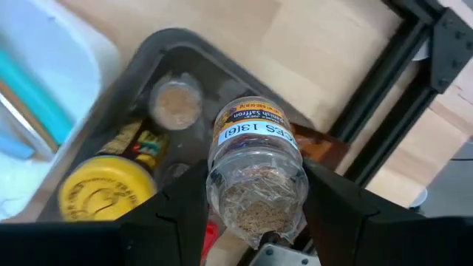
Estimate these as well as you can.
distance from camera to the black frame rail located at (x=432, y=25) (cm) = 23.1
the spice jar located at (x=256, y=180) breadth (cm) = 3.5
